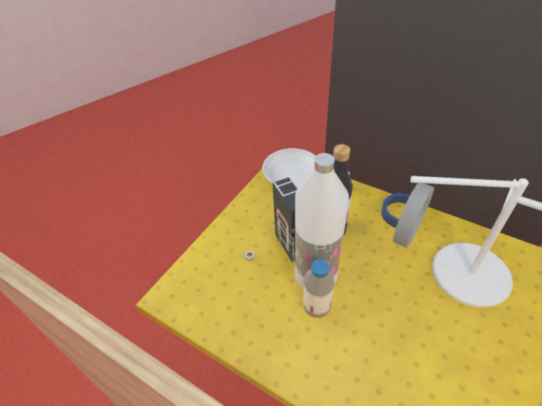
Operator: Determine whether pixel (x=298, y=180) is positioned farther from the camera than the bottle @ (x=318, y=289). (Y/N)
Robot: Y.
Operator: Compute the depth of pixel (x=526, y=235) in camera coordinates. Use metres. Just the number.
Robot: 1.268
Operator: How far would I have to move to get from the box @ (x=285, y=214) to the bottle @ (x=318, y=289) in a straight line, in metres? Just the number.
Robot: 0.163
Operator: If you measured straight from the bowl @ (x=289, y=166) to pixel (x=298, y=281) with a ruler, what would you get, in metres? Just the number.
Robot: 0.359
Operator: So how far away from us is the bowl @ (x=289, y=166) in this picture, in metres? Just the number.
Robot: 1.066
